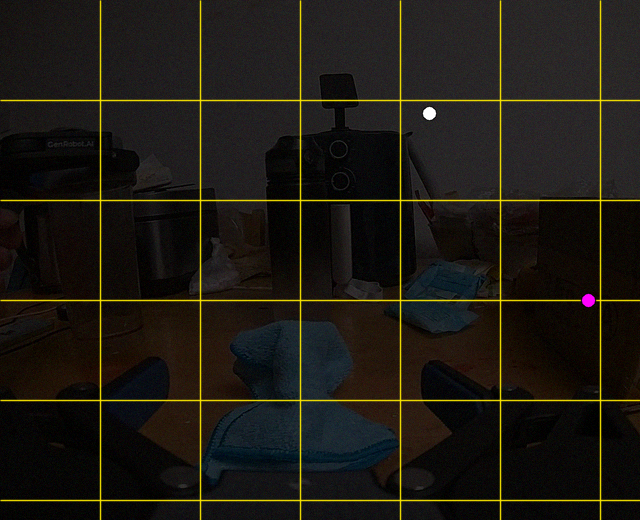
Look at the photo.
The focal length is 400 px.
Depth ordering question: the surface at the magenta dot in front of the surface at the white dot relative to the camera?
Yes.
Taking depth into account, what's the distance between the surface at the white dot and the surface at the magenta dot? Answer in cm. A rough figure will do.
88 centimeters.
